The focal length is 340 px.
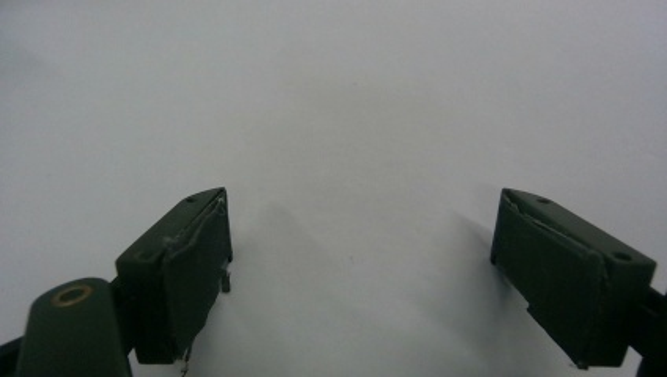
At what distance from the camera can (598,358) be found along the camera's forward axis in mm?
66

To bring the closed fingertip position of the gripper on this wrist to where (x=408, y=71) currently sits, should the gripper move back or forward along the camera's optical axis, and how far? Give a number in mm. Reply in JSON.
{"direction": "forward", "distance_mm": 34}

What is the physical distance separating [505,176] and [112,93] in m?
0.16

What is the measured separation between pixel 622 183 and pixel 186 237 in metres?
0.15

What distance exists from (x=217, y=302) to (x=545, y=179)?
11.9 centimetres

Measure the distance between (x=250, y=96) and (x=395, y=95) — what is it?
5.9cm

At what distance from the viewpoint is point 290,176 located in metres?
0.12

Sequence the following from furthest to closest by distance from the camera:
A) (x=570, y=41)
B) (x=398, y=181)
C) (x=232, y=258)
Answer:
(x=570, y=41) → (x=398, y=181) → (x=232, y=258)

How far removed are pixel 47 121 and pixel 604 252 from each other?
0.588 ft

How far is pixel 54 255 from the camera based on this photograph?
11.0cm

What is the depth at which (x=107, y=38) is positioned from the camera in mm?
154

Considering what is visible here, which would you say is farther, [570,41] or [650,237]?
[570,41]

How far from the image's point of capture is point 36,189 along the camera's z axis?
0.12 meters

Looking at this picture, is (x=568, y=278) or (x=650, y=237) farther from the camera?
(x=650, y=237)

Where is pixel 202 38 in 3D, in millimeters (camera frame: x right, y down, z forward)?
(-59, -69, 154)

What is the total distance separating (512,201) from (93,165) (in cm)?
14.0

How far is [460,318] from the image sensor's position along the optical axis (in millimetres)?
106

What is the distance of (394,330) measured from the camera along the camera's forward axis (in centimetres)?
10.4

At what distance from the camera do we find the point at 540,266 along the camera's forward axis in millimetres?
78

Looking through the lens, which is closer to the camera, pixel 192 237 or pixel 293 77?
pixel 192 237

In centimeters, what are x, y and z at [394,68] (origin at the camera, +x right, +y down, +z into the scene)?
(2.7, -5.2, 14.7)

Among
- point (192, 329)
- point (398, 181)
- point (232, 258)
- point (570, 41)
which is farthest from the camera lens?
point (570, 41)

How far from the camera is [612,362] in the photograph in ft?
0.22

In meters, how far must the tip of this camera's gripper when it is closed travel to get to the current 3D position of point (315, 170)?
0.03

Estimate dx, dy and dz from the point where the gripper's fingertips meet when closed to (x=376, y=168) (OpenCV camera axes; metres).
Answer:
(0.007, -0.016, 0.013)

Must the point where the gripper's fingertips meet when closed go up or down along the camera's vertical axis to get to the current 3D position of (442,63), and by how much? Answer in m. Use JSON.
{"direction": "up", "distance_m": 0.063}

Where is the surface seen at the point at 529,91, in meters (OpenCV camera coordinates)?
(0.082, -0.040, 0.140)
